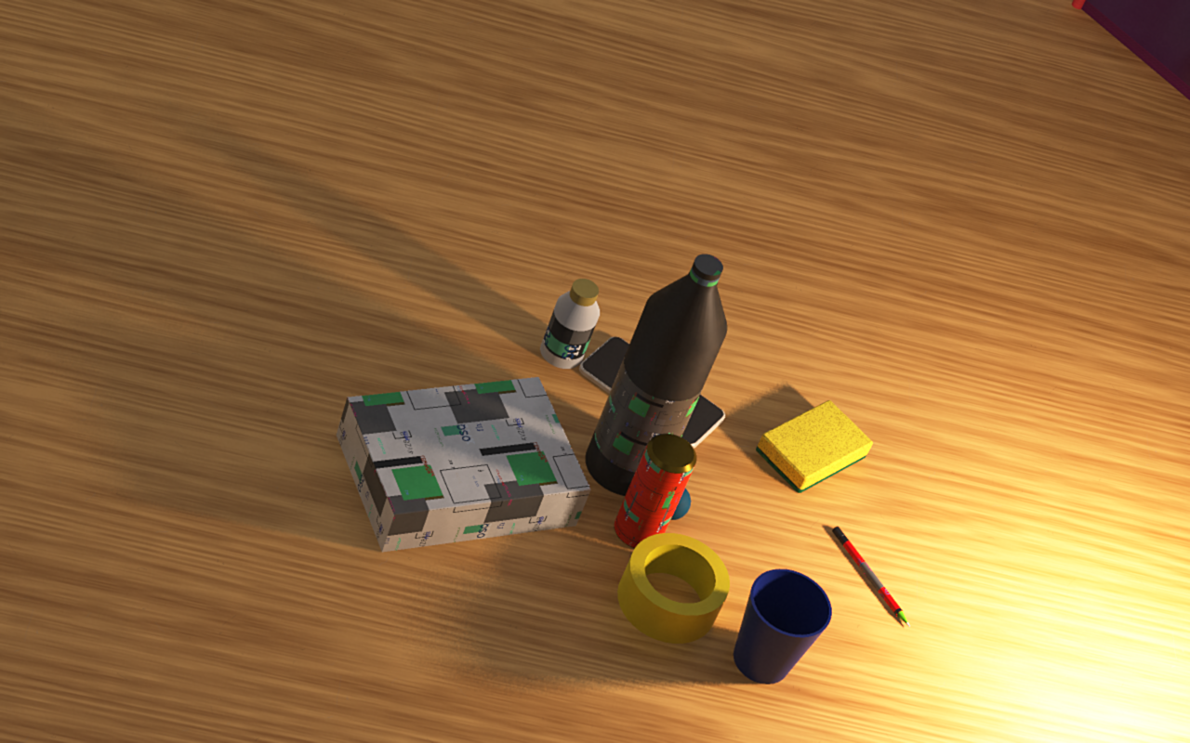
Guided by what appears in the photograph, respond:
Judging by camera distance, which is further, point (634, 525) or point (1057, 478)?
point (1057, 478)

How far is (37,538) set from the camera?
240.5cm

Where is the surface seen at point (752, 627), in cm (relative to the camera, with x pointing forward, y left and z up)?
(247.1, -15.7, -25.5)

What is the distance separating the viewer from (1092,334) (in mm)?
3037

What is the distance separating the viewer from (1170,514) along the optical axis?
9.366 ft

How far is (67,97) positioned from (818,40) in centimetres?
102.2

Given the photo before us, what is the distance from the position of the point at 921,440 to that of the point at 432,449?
61.3 centimetres

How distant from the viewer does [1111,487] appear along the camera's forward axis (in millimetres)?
2860

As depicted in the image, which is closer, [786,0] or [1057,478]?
[1057,478]

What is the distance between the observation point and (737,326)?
2877mm

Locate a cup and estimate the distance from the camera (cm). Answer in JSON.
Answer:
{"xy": [780, 624], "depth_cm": 254.5}

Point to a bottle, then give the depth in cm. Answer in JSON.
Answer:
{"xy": [571, 325], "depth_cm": 270.6}

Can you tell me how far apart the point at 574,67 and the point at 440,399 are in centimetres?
69.1

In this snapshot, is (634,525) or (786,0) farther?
(786,0)

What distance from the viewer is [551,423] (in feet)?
8.552

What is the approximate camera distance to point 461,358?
8.934 feet

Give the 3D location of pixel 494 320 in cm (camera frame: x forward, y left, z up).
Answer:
(277.6, 11.3, 5.7)

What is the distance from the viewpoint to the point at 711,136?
310.2 cm

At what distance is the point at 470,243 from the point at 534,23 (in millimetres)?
435
